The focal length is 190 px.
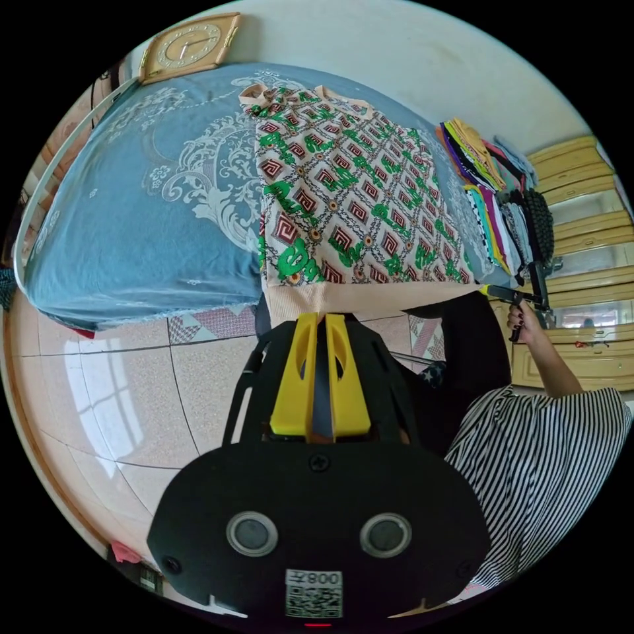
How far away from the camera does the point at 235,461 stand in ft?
0.146

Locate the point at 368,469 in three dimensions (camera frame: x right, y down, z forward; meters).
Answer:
(0.015, 0.045, 0.045)

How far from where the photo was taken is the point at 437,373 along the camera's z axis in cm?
46.3

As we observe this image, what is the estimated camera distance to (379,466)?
1.77 inches

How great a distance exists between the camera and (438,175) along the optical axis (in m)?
0.516

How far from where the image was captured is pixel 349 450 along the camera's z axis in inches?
1.96

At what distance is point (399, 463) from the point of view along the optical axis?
0.147 ft

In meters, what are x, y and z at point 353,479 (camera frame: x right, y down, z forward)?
(0.010, 0.047, 0.042)

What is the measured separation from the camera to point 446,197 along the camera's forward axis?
0.516m

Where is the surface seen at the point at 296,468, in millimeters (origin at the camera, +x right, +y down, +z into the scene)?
(-7, 45, 45)

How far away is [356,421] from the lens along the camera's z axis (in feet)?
0.205

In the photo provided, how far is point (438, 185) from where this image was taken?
505 mm
